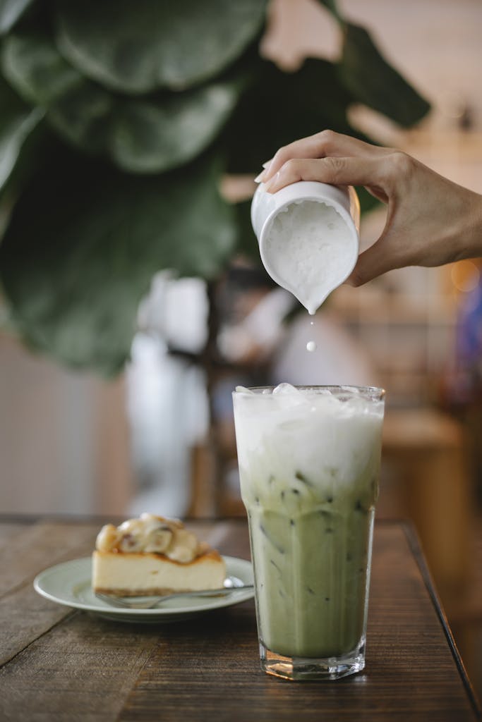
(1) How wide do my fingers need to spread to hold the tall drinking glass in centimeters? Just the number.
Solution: 7.0
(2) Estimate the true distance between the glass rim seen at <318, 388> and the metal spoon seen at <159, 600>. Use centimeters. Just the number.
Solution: 17.5
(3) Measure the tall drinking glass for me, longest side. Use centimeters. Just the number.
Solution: 16.8
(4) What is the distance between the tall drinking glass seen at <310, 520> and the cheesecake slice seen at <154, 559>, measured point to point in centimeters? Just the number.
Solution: 13.9
